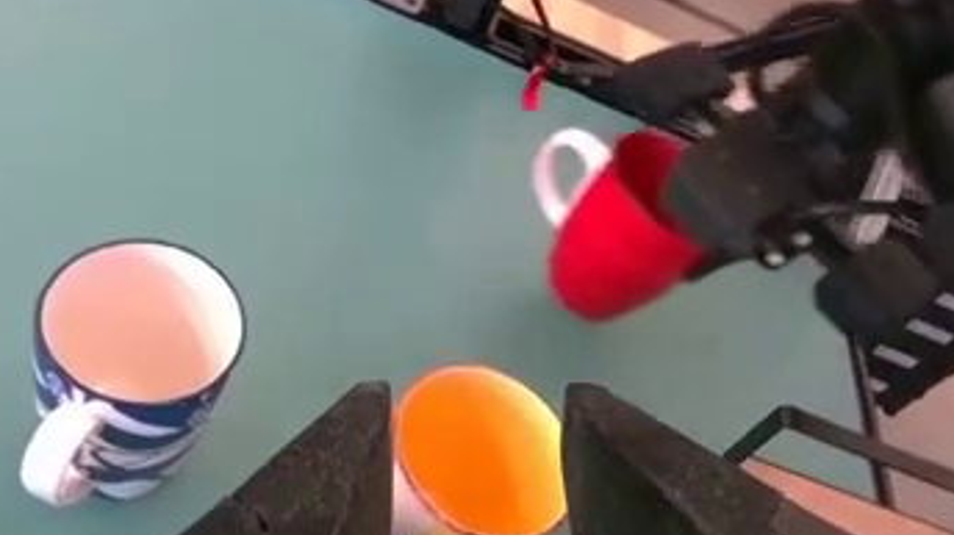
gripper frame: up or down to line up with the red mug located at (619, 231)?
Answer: Down.
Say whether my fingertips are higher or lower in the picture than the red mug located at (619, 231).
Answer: Lower.
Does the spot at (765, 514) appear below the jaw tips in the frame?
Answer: Yes.
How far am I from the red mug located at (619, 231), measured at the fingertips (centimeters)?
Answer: Approx. 41.6 centimeters.
